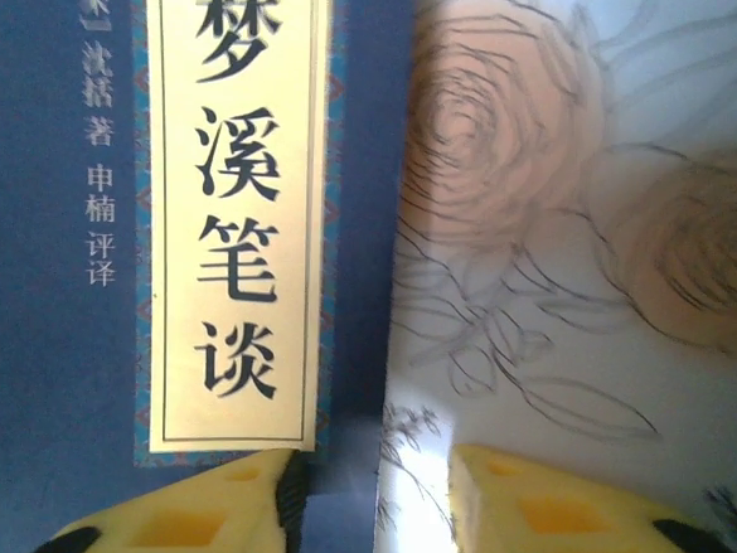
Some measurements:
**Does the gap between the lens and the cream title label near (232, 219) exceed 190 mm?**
No.

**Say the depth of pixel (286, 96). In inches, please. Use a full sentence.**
The distance from the camera to pixel (286, 96) is 3.3 in.

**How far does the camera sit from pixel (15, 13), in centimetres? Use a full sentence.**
Pixel (15, 13) sits 8.4 cm from the camera.

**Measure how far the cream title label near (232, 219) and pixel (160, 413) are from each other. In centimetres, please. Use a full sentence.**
A straight line from the cream title label near (232, 219) to pixel (160, 413) would be 4.0 cm long.

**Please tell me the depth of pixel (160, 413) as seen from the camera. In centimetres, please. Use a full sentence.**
The camera is separated from pixel (160, 413) by 9.3 cm.

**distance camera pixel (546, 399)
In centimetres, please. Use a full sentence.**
From the viewpoint of this photo, pixel (546, 399) is 8.1 cm away.

